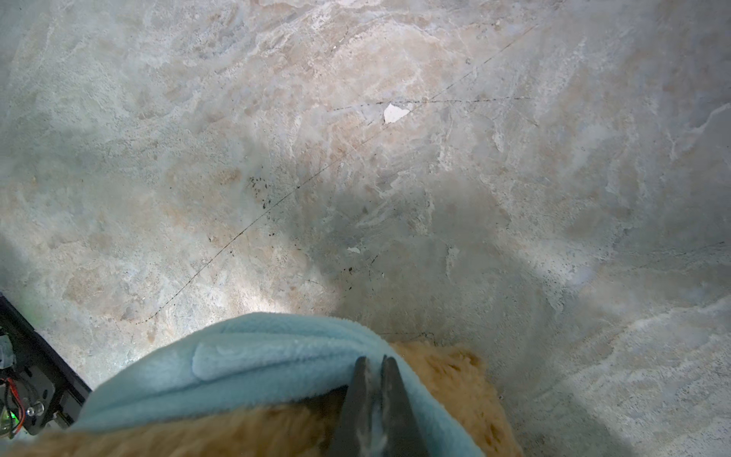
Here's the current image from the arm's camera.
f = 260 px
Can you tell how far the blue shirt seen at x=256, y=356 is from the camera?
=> 0.097 m.
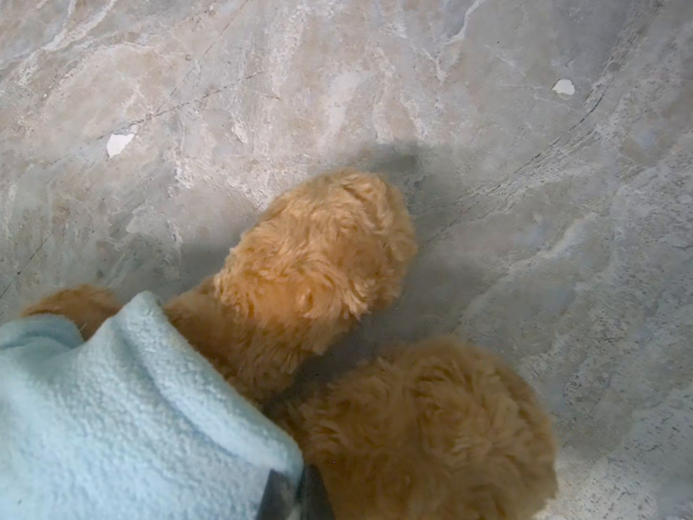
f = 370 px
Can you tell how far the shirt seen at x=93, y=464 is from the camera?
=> 0.087 m.
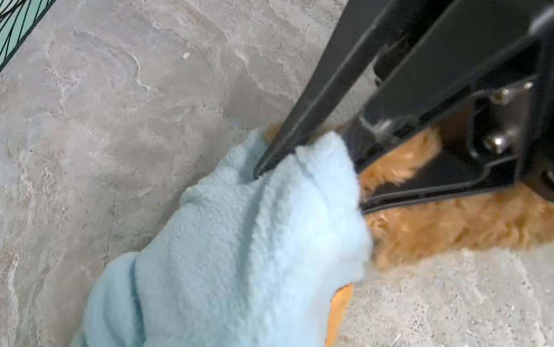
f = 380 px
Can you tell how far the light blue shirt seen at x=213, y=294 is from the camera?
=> 0.087 m.
